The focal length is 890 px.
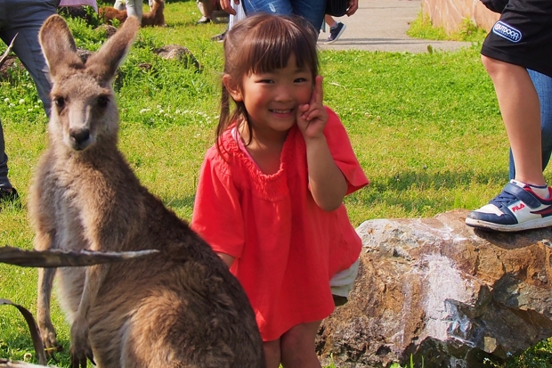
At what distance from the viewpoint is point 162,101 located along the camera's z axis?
342 inches

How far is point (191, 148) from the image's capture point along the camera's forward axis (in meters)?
7.20

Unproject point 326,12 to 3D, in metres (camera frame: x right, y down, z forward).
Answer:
(0.31, -1.06, 5.59)

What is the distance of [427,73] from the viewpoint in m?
10.4

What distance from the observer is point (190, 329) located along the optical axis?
2.73 m

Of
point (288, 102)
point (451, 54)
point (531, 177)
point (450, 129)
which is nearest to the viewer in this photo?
point (288, 102)

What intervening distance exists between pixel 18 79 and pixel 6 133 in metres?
1.51

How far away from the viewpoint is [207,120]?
8.11m

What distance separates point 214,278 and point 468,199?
349cm

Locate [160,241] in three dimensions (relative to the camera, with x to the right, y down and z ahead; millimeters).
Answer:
(-398, 197, 3058)

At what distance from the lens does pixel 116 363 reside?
2.86 metres

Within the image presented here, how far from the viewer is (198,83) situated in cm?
919

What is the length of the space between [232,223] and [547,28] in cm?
171

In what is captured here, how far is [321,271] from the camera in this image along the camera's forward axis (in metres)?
3.25

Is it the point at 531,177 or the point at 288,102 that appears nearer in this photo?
the point at 288,102

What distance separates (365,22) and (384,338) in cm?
1265

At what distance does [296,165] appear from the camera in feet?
10.8

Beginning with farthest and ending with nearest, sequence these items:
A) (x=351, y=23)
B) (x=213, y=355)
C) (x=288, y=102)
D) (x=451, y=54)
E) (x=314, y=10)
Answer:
(x=351, y=23) → (x=451, y=54) → (x=314, y=10) → (x=288, y=102) → (x=213, y=355)

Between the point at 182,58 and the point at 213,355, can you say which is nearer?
the point at 213,355

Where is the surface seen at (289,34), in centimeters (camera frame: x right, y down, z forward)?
(5, -53, 319)

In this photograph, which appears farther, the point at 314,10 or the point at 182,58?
the point at 182,58

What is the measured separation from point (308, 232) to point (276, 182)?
0.22m

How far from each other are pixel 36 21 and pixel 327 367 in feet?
9.64
